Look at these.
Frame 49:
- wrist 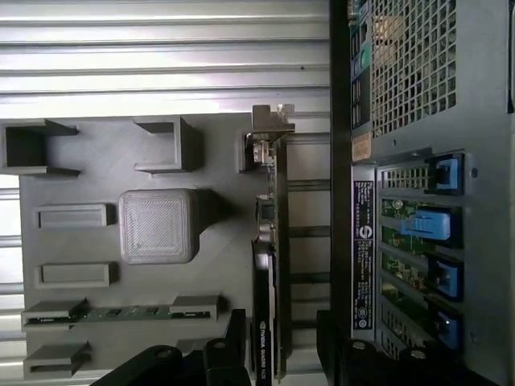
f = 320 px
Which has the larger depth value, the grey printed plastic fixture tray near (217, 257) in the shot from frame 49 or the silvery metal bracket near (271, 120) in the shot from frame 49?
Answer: grey printed plastic fixture tray
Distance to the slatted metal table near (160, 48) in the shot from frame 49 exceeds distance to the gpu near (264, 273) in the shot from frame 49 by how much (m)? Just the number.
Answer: 0.073
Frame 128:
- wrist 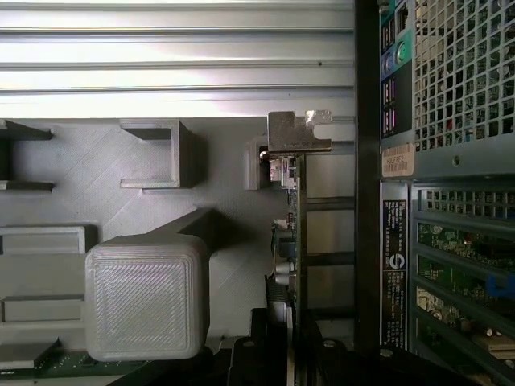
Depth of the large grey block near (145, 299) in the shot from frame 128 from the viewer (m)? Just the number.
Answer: 0.077
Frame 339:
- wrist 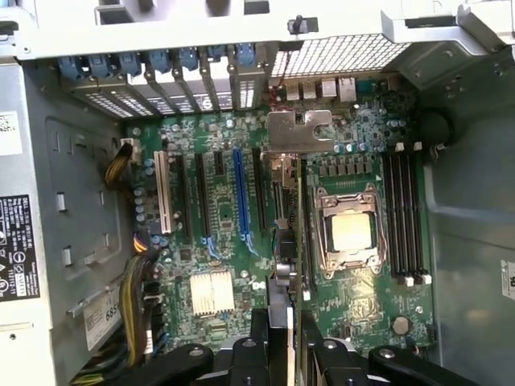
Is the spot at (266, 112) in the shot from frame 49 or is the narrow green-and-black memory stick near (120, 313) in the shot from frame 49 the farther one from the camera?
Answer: narrow green-and-black memory stick near (120, 313) in the shot from frame 49
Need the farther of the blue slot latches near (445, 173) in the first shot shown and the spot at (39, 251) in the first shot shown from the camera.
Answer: spot at (39, 251) in the first shot shown
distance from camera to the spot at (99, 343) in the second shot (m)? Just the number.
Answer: 0.077
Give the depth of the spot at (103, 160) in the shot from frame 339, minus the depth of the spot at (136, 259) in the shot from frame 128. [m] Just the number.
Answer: 0.219
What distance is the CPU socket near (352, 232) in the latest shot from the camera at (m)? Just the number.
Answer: 0.343
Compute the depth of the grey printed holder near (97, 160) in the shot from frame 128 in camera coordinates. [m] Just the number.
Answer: 0.209
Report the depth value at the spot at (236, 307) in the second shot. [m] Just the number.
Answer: 0.216
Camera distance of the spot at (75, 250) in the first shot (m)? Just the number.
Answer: 0.253
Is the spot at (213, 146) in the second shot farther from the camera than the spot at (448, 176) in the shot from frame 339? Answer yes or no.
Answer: No
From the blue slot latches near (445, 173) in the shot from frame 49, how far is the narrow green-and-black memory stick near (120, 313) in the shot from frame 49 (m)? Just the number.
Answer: 0.238
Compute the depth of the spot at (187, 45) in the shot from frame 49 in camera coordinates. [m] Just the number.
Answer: 0.263
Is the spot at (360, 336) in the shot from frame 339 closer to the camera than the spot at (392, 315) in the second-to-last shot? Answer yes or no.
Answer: No
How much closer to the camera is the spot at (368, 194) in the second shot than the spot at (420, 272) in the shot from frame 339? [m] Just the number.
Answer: 0.136
